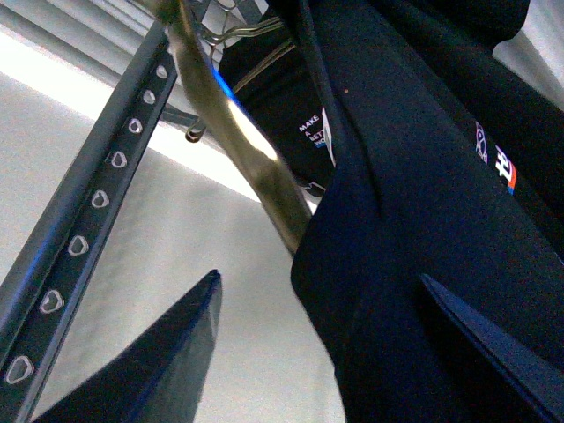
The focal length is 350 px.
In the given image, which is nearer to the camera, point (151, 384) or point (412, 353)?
point (151, 384)

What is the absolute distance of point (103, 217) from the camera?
0.380 metres

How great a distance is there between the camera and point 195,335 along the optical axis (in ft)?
0.260

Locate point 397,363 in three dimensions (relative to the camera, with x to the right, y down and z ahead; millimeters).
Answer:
(30, 38, 89)

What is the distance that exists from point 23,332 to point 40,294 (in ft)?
0.114

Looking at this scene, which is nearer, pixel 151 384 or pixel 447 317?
pixel 151 384

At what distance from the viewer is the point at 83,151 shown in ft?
1.274

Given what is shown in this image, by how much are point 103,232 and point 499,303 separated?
37.2 cm

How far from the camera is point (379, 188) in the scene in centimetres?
11.7

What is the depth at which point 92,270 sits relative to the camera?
0.364 metres

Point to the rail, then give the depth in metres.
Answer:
(80, 239), 0.361 metres

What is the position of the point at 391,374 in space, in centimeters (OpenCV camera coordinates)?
(2.8, 4.0, 8.8)

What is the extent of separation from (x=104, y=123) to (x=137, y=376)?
0.414 m

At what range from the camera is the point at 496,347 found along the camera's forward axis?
0.072 m

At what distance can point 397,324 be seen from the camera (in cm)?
9.4

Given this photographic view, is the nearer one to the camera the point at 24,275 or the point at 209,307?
the point at 209,307

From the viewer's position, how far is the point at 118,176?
0.408 metres

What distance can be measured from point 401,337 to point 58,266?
356mm
